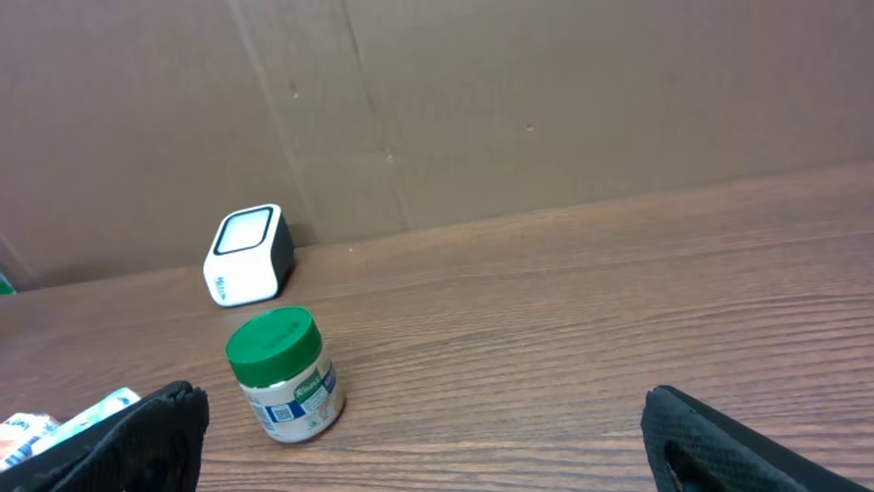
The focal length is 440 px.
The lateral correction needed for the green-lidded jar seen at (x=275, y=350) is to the left.
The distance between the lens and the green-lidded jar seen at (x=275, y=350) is 31cm.
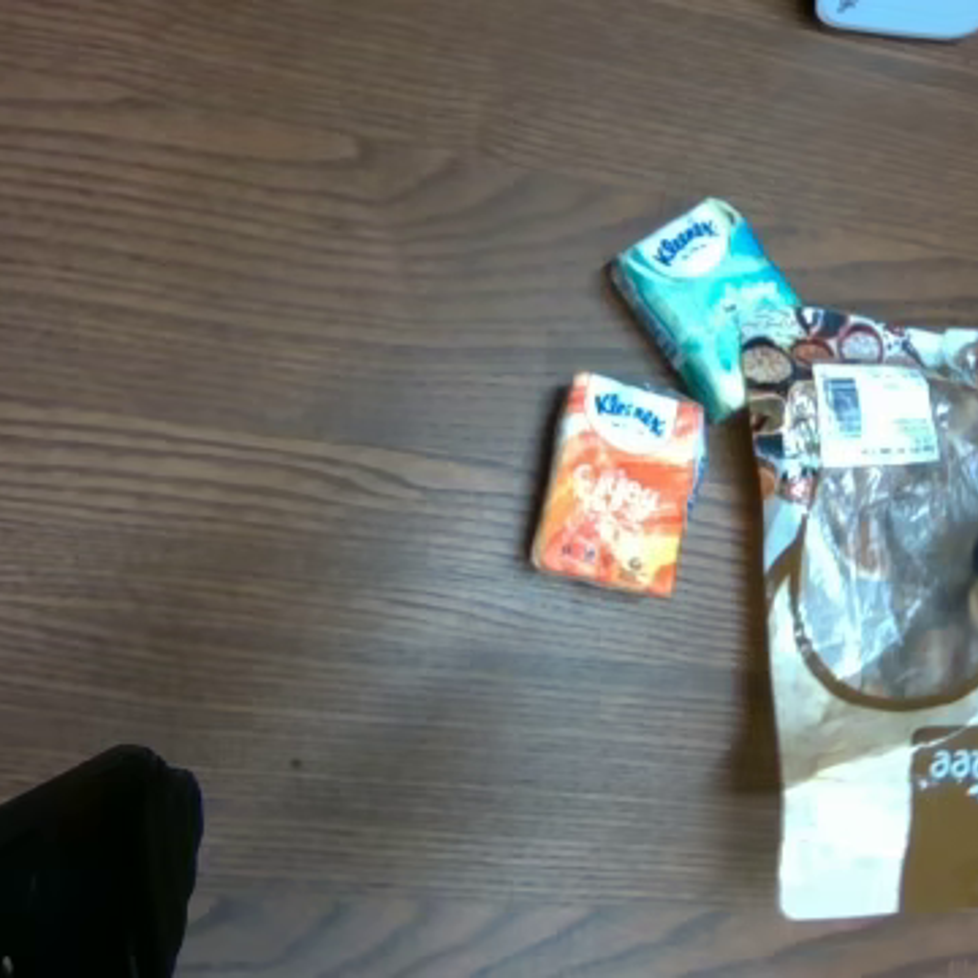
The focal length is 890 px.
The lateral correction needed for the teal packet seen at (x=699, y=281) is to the right.
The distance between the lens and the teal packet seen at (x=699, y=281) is 34cm.
